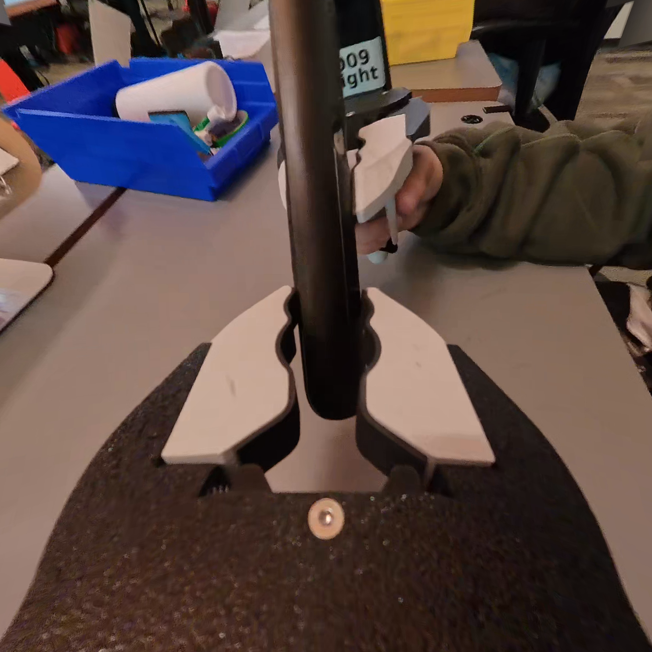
Given 0.4 m, is the spot at (x=556, y=87) nearer the camera than that? no
Which object lies further away from the lens, the spot at (x=53, y=403) or the spot at (x=343, y=589)? spot at (x=53, y=403)
Camera-wise, the spot at (x=487, y=187) or the spot at (x=331, y=328), which is closer? spot at (x=331, y=328)
depth of the spot at (x=285, y=378)
[metres] Leave out the unit. 0.081
The spot at (x=53, y=403) is how far from the spot at (x=340, y=162) (metres)? Leave out the unit. 0.298
please estimate depth for the spot at (x=340, y=162)
[metres] Leave out the unit. 0.111
